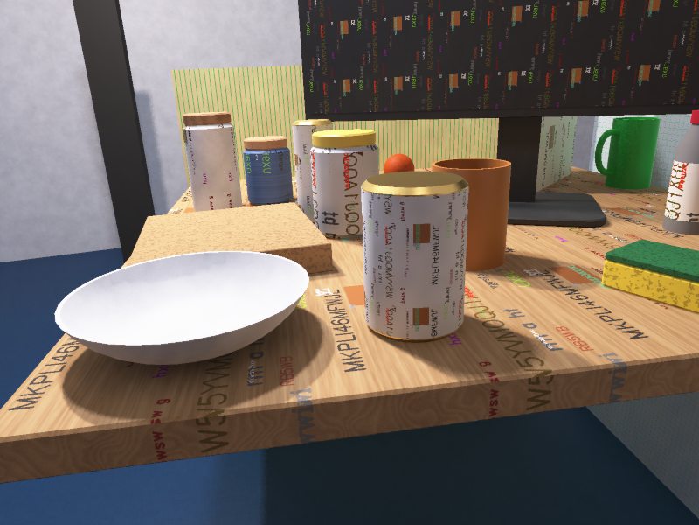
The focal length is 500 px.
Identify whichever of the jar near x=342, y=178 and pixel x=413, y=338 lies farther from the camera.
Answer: the jar near x=342, y=178
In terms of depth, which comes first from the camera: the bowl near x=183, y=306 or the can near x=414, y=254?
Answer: the can
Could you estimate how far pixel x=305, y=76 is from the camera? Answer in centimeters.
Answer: about 73.4 cm
